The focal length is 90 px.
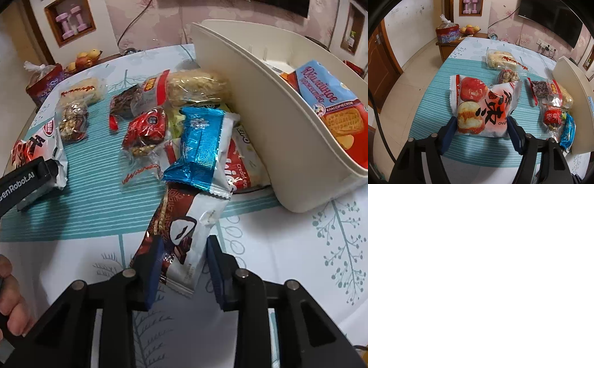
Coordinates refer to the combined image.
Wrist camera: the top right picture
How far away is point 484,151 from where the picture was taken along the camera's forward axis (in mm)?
113

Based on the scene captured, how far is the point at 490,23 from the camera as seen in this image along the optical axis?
857 millimetres

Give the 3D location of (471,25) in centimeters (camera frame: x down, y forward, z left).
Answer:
(-84.5, 79.5, 11.5)

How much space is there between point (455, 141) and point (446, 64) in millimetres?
190

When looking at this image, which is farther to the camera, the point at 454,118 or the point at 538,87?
the point at 538,87

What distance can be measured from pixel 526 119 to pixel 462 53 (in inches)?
9.95

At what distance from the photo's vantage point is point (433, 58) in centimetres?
131.9

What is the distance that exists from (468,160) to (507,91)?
4.49 inches

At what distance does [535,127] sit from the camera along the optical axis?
0.135 m

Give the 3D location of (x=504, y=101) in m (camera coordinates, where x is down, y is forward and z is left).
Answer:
(0.006, 0.101, -0.028)

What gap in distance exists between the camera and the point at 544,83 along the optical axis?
0.164 m

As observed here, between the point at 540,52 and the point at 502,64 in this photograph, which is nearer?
the point at 502,64

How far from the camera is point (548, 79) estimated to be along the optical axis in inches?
6.77

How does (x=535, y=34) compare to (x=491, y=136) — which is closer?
(x=491, y=136)

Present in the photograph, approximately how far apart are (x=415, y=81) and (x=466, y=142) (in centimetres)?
134.4

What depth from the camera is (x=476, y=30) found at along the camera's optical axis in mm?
763

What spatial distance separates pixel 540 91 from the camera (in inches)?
6.19
